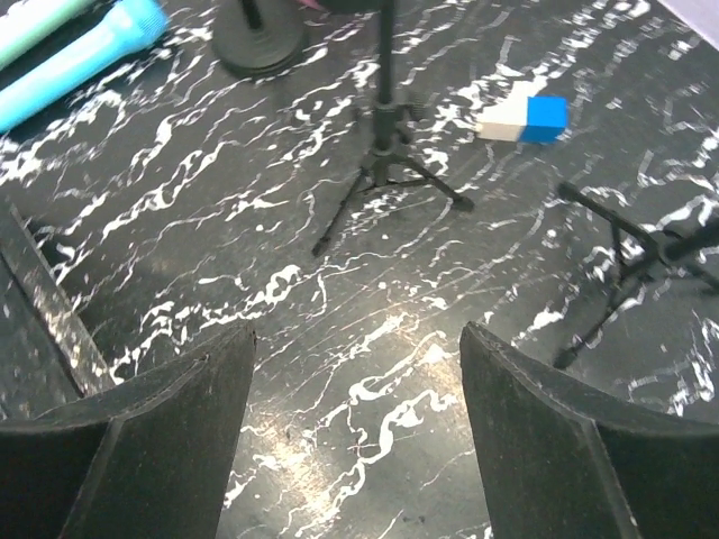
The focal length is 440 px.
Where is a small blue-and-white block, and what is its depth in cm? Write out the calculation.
Location: (537, 120)
Edge pixels: (479, 120), (567, 120)
Size in the image = 567 − 479 = 88 px
Actual size ≈ 8.4 cm
Distance = focal length × actual size ÷ size in the image = 440 × 8.4 ÷ 88 = 42.0 cm
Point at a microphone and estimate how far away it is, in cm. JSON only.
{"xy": [136, 23], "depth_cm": 46.4}
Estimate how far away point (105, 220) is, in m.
0.454
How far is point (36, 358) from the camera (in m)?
0.426
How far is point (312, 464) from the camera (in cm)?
38.8
